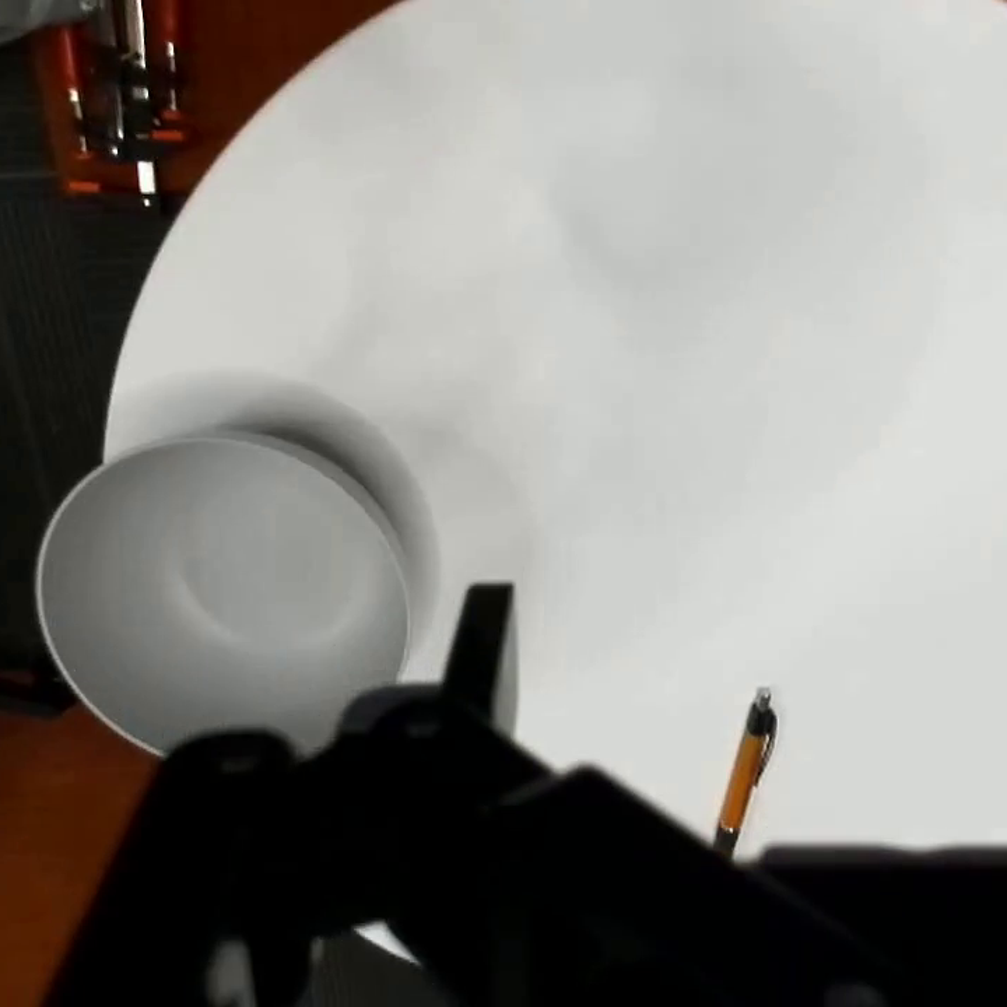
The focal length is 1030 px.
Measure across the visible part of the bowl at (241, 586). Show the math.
True size ≈ 16.4 cm
Edge pixels: (37, 601), (407, 587)
Size in pixels = √((407 − 37)² + (601 − 587)²) = 370 px
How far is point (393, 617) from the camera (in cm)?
49.7
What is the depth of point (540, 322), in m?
0.492
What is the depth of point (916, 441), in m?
0.513
